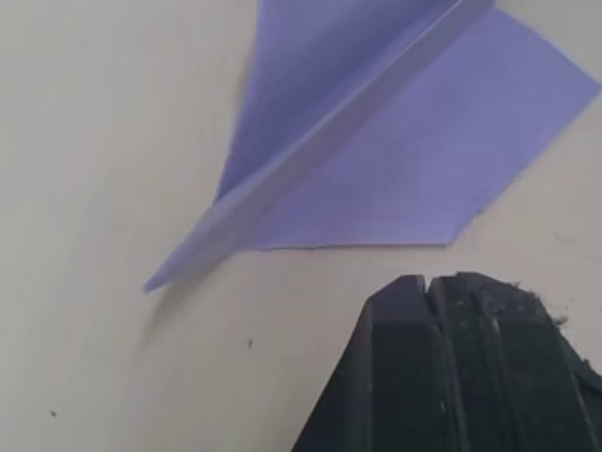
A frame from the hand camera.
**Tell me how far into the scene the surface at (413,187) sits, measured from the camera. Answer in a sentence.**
In camera coordinates, the surface at (413,187) has a depth of 18.8 cm.

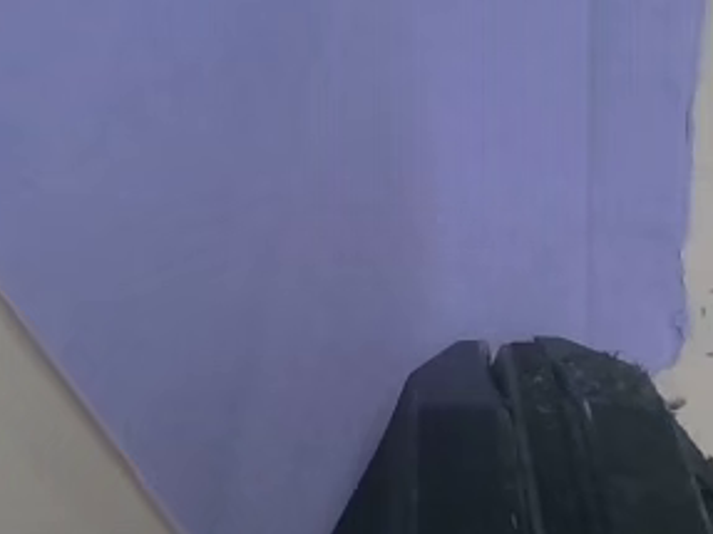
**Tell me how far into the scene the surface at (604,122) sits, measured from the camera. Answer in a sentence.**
In camera coordinates, the surface at (604,122) has a depth of 11.2 cm.

